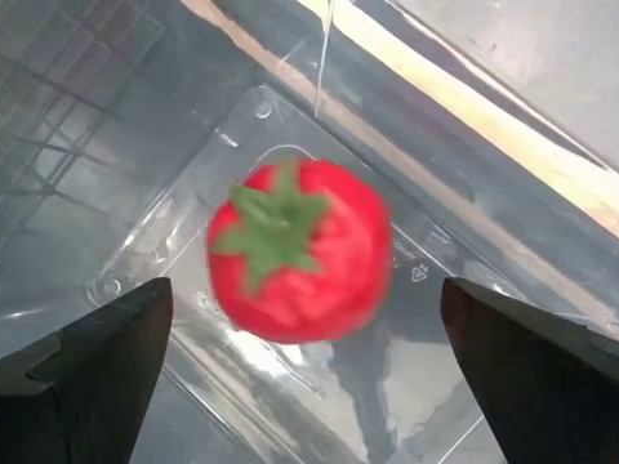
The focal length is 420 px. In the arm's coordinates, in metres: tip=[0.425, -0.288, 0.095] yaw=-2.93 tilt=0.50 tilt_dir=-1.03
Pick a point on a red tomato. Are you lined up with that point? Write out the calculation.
Red tomato: at (299, 251)
Going straight down, the gripper lands at: (324, 297)
Offset right in the image ≈ -0.007 m
Offset up in the image ≈ 0.014 m
Image right, in the arm's axes = (cos(yaw), sin(yaw)) = (cos(-2.93), sin(-2.93)) = (-0.978, -0.210)
Image up, in the arm's axes = (-sin(yaw), cos(yaw)) = (0.210, -0.978)
Move = offset right × image right + offset up × image up = -0.007 × (-0.978, -0.210) + 0.014 × (0.210, -0.978) = (0.010, -0.012) m
Target = tip + move = (0.425, -0.288) + (0.010, -0.012) = (0.435, -0.300) m
Length of the move = √(0.010² + (-0.012)²) = 0.016 m
Lined up (within 0.02 m)? 0.016 < 0.02, so yes
